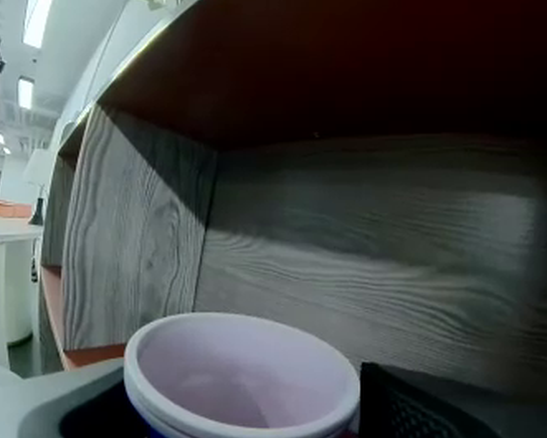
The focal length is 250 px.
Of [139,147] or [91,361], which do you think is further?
[139,147]

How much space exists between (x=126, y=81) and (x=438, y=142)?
7.97 inches

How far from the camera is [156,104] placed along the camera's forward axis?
17.2 centimetres

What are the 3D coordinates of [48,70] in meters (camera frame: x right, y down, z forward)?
(-2.758, -1.973, 2.234)

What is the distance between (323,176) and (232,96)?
0.09m

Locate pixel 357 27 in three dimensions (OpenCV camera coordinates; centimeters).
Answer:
(3.3, -7.4, 8.4)

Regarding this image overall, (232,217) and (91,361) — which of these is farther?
(232,217)

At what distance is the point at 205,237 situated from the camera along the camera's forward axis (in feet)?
0.86

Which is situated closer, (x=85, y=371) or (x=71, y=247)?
(x=85, y=371)

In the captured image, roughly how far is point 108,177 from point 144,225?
0.175 ft

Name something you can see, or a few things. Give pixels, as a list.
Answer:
- cup (235, 425)

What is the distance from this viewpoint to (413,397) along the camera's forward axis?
61 mm

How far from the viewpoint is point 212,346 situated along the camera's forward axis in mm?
95

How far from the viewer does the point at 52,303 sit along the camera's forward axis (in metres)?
0.22

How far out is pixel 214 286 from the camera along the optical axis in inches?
9.58

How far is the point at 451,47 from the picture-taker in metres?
0.08

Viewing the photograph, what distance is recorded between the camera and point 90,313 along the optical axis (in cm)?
17.0

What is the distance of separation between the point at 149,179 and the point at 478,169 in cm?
24.7
